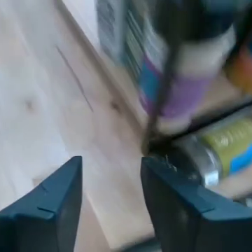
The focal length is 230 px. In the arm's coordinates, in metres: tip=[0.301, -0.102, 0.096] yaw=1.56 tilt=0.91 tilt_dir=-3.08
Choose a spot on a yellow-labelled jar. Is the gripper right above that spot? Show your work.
Yellow-labelled jar: at (234, 150)
Where the gripper would land: (116, 211)
Gap right in the picture ~ 0.098 m
Gap up in the picture ~ 0.039 m
Picture right, in the arm's axes = (cos(yaw), sin(yaw)) = (cos(1.56), sin(1.56)) = (0.011, 1.000)
Picture up, in the arm's axes = (-sin(yaw), cos(yaw)) = (-1.000, 0.011)
Move = gap right * picture right + gap up * picture up = 0.098 * (0.011, 1.000) + 0.039 * (-1.000, 0.011) = (-0.038, 0.098) m
New position = tip + move = (0.301, -0.102) + (-0.038, 0.098) = (0.263, -0.004) m
Distance to move = sqrt((-0.038)**2 + 0.098**2) = 0.105 m
Lined up (within 0.02 m)? 0.105 >= 0.02, so no
